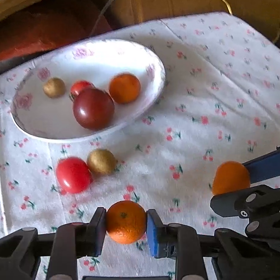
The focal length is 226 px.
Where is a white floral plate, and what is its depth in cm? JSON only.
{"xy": [143, 54], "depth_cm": 26.4}
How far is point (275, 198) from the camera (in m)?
0.09
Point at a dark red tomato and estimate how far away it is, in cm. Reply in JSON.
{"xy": [94, 108], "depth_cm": 21.0}
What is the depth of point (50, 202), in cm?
20.0
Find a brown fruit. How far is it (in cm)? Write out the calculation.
Position in the image: (101, 161)
Endpoints: (86, 160), (117, 163)
Size in the image = sqrt((117 - 86)**2 + (163 - 160)**2) = 31 px
Real size ~ 2.7 cm
Depth = focal length * real size / size in the image = 226 * 2.7 / 31 = 19.7 cm
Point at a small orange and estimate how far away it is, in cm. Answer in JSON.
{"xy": [126, 222], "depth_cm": 14.5}
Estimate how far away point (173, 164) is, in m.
0.21
